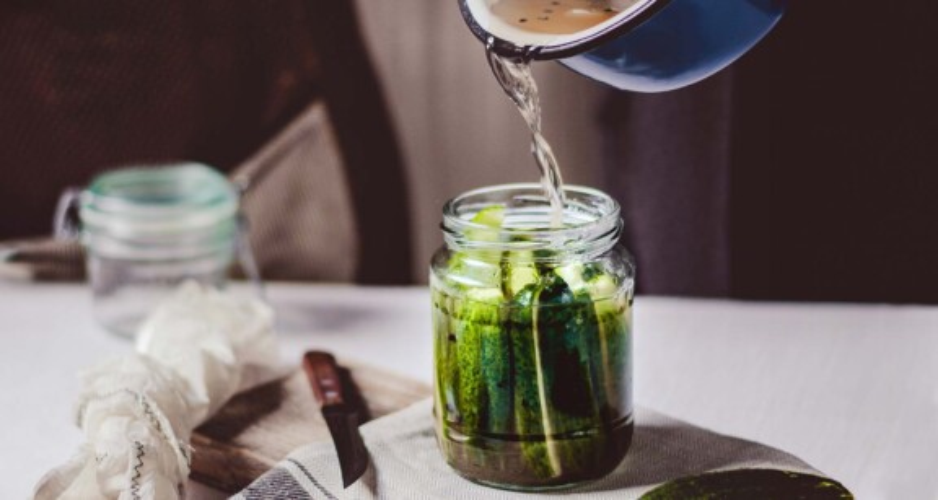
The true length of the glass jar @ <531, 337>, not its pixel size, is 13 centimetres.
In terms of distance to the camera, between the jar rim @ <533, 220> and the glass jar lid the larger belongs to the glass jar lid.
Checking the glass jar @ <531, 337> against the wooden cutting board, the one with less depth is the glass jar.
